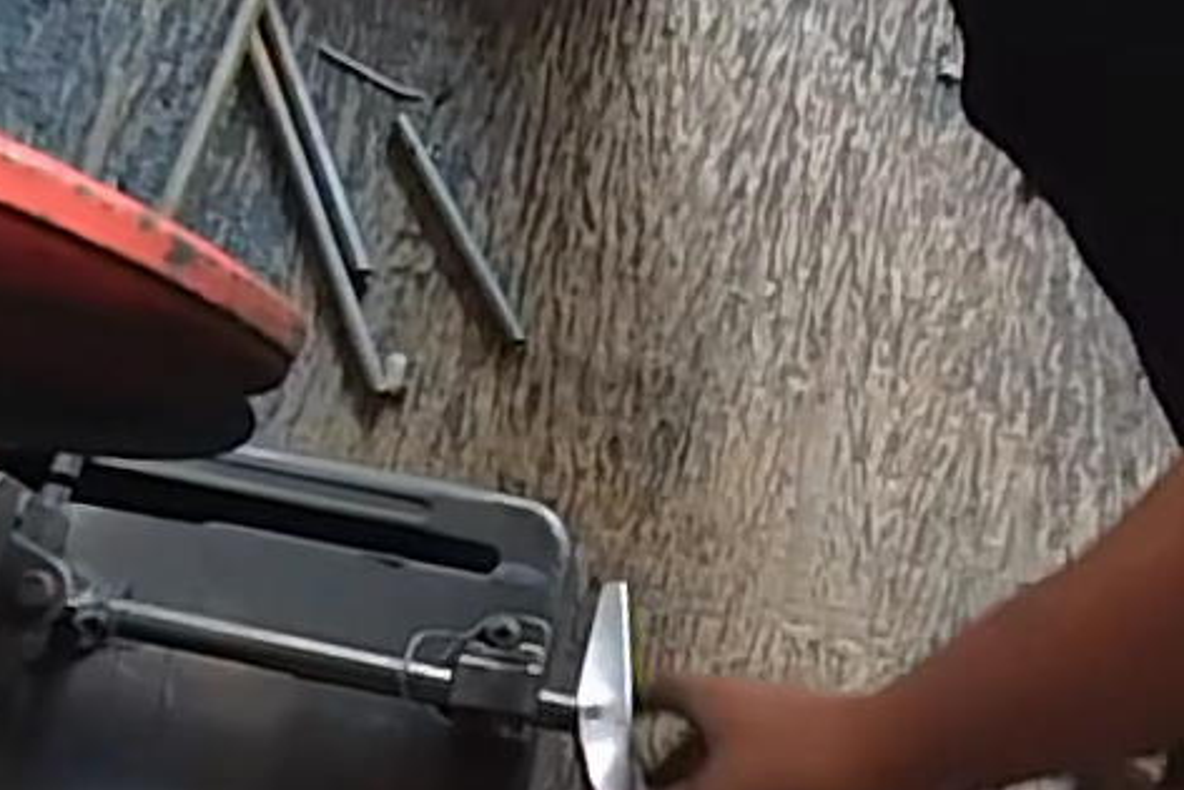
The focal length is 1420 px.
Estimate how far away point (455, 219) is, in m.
0.782
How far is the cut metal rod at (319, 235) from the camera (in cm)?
78.6
